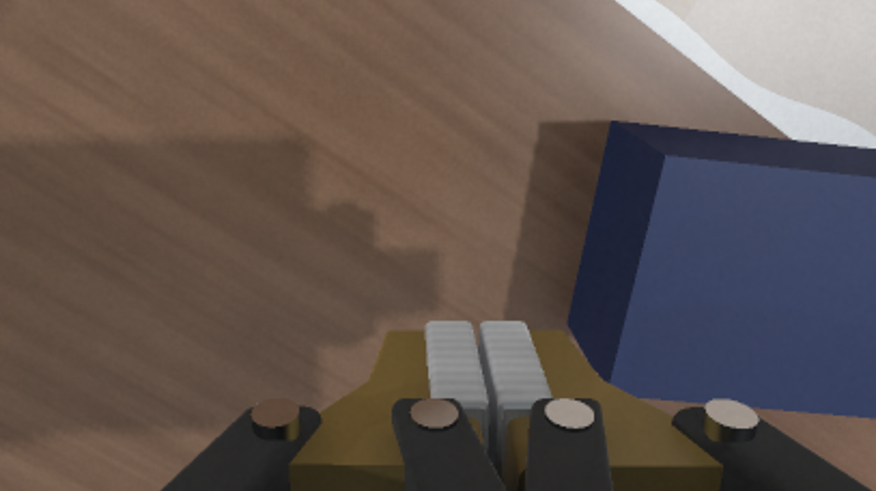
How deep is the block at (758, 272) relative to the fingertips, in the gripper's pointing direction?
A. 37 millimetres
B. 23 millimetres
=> B
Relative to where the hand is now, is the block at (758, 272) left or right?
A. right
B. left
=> A
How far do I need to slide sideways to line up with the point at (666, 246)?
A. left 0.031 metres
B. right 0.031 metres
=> B
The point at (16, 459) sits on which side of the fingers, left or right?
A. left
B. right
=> A
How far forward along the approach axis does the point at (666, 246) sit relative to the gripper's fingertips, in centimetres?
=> 2.2 centimetres
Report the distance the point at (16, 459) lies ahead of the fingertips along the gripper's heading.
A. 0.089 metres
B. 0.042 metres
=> B
